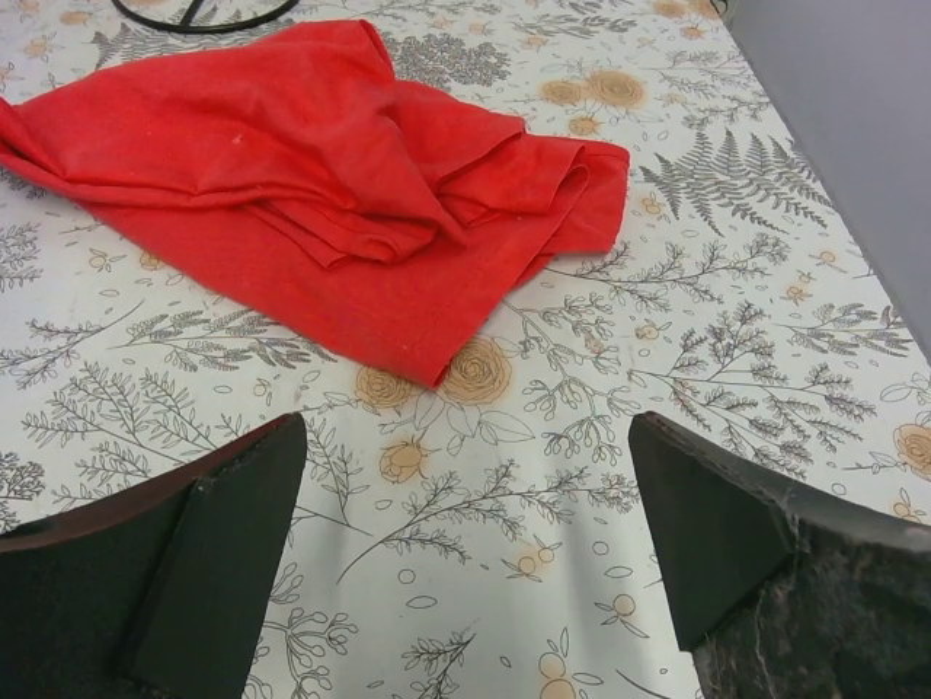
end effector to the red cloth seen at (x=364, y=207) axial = 16.0 cm.
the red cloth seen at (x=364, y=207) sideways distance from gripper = Left 5.4 cm.
